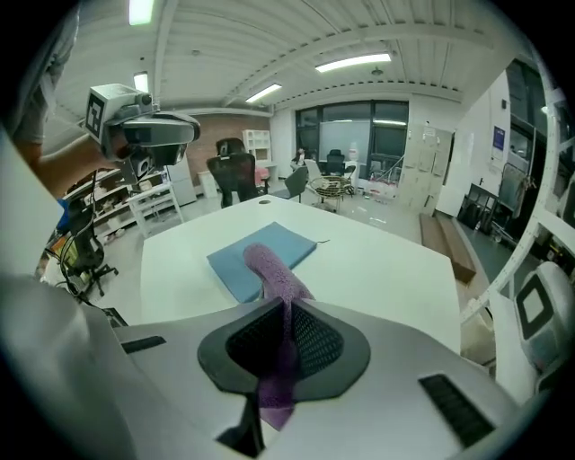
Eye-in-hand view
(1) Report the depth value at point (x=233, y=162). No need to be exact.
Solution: About 1.1m.
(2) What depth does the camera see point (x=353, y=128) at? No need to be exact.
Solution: 2.9m or so.
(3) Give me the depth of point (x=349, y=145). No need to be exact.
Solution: That's 3.2m.
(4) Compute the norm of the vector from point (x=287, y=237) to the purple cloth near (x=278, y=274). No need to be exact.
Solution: ~0.2m
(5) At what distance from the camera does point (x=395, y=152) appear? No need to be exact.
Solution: 2.5m from the camera.
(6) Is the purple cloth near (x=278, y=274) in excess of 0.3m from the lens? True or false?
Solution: False.
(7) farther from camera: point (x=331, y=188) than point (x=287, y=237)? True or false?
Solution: True.
